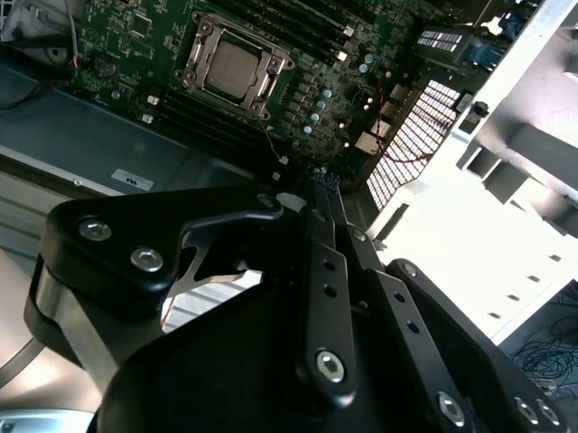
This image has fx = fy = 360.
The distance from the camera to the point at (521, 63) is 20 cm.
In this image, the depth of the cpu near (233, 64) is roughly 34 cm.
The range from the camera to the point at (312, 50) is 34 cm.
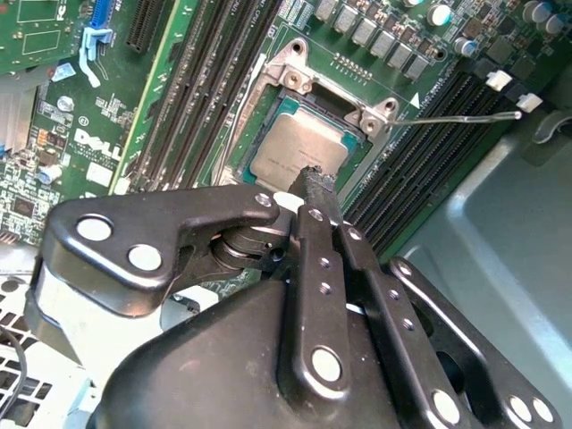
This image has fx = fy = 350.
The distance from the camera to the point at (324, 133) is 18 cm.
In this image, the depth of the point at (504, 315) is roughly 15 cm.
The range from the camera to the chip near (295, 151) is 19 cm.
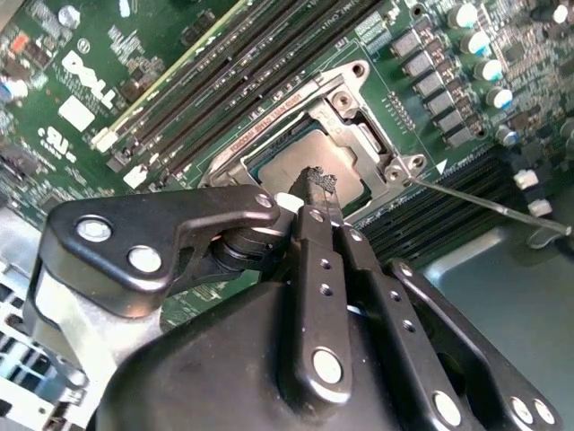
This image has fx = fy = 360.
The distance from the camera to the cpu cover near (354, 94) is 16 cm.
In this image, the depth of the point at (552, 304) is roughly 16 cm.
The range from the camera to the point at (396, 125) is 17 cm.
